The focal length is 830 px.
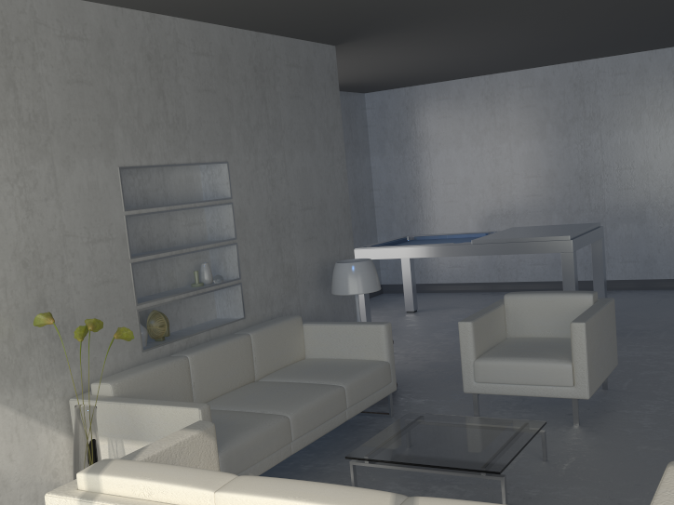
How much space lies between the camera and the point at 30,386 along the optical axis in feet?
12.3

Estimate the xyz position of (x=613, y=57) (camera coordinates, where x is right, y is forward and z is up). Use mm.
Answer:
(2911, 8740, 2052)

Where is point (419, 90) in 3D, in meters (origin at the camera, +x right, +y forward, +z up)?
(0.98, 9.87, 1.92)

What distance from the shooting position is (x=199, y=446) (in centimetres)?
319

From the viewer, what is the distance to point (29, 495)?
3728 mm

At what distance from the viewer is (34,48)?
3.87m

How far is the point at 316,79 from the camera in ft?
19.9

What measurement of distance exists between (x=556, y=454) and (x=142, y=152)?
270cm

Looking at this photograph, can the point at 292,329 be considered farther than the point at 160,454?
Yes

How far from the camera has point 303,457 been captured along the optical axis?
4533mm

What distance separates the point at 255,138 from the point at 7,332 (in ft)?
7.32

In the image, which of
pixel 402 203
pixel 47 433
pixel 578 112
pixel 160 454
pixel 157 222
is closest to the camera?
pixel 160 454

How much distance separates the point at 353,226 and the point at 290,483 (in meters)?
7.57

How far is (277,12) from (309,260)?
70.2 inches

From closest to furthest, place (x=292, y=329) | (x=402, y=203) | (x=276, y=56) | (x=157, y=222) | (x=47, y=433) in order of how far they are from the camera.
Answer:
(x=47, y=433), (x=157, y=222), (x=292, y=329), (x=276, y=56), (x=402, y=203)

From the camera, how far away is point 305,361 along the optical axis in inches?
205

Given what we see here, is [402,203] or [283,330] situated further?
[402,203]

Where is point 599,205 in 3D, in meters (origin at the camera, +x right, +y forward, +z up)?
(2.86, 8.99, 0.52)

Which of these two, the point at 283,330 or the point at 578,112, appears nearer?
the point at 283,330

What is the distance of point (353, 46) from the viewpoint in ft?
21.0

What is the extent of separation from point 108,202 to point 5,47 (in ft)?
2.91

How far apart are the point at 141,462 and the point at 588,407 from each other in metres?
3.14

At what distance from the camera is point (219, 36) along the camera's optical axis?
16.7 ft
